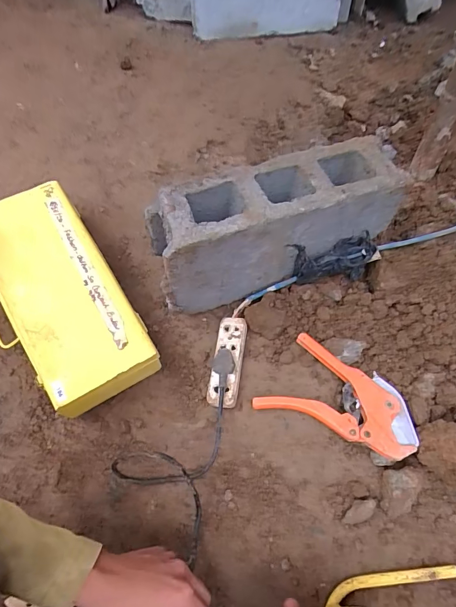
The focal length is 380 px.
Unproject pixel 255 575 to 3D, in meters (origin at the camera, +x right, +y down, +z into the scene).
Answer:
(0.036, 0.349, 0.476)

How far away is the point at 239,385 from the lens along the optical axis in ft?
1.922

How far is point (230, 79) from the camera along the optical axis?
1.005m

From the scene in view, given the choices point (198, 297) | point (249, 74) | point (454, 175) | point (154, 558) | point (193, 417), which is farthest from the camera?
point (249, 74)

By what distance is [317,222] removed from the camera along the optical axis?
575 millimetres

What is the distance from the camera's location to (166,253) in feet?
1.690

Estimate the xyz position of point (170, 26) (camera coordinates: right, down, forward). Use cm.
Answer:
(-16.4, -79.4, 113.4)

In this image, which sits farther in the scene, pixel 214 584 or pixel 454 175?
pixel 454 175

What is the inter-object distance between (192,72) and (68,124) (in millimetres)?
326

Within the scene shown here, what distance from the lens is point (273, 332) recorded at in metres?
0.608

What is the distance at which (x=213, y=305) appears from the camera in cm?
66.5

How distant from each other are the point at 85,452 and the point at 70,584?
0.242 meters

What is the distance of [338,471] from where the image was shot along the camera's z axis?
526 millimetres

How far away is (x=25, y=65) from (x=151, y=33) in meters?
0.343

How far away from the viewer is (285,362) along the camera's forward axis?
1.946ft

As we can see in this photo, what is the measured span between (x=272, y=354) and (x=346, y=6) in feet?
3.883

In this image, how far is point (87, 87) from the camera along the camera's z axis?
3.123 ft

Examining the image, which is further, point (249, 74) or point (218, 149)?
point (249, 74)

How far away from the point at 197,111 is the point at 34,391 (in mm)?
700

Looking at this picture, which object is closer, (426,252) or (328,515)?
(328,515)

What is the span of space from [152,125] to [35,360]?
603mm

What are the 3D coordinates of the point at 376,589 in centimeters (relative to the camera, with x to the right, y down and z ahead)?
(18.6, 36.0, 46.2)

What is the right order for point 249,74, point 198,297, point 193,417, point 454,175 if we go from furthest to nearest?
point 249,74, point 454,175, point 198,297, point 193,417
